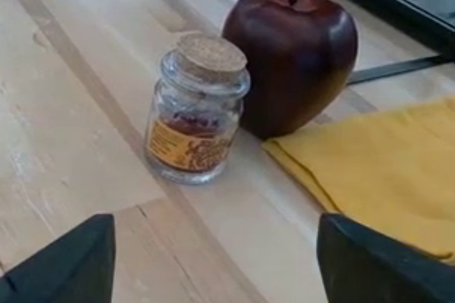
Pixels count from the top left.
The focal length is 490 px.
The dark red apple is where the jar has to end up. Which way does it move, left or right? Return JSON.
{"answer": "right"}
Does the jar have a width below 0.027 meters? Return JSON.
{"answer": false}
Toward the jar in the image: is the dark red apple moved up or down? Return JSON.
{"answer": "down"}
